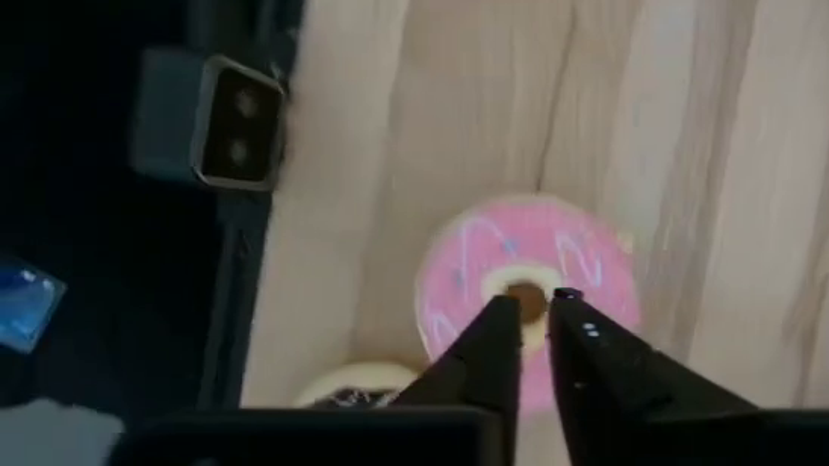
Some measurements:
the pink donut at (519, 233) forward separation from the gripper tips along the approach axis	0.054 metres
